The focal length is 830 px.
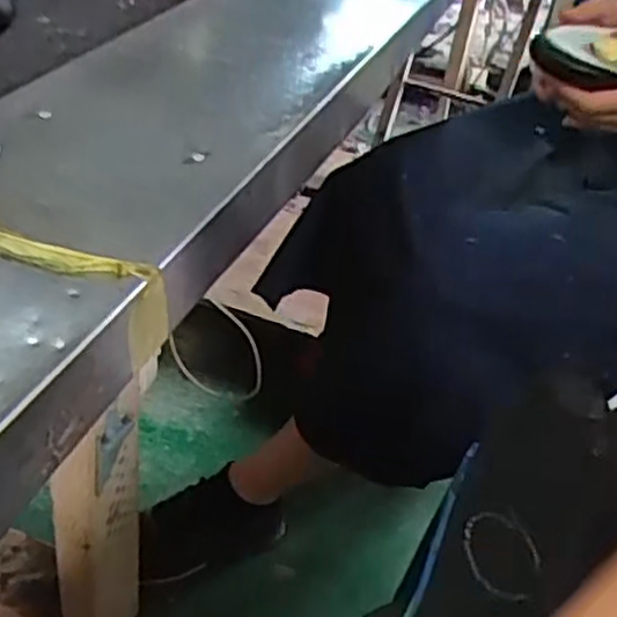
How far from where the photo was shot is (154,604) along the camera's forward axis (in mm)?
1060

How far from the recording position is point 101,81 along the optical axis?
679mm

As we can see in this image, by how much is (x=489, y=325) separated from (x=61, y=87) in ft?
1.639

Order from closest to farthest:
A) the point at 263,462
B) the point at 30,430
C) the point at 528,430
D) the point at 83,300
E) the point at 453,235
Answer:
1. the point at 30,430
2. the point at 83,300
3. the point at 528,430
4. the point at 453,235
5. the point at 263,462

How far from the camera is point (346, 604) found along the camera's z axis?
1.097m

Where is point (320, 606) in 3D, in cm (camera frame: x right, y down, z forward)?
(1.5, 39.2, 109.7)

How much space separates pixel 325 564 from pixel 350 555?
0.121 feet

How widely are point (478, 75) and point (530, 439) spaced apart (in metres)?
2.124

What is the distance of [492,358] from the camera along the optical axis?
0.919 meters

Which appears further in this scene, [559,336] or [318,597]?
[318,597]

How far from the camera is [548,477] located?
676 millimetres

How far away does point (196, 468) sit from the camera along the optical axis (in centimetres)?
128.0

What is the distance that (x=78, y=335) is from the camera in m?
0.417

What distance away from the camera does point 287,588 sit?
1.114 metres

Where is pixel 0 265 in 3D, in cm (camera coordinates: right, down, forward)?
(-17.5, -2.4, 46.4)

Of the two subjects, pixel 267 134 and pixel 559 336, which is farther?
pixel 559 336

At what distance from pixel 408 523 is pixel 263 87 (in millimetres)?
675

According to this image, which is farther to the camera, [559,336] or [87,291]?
[559,336]

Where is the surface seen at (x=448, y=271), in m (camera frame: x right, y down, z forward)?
(0.145, -0.038, 0.866)

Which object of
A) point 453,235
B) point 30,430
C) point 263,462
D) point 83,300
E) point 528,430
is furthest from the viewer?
point 263,462

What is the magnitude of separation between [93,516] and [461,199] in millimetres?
512

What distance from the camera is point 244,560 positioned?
113.3 centimetres

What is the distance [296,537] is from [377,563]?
11.6 centimetres
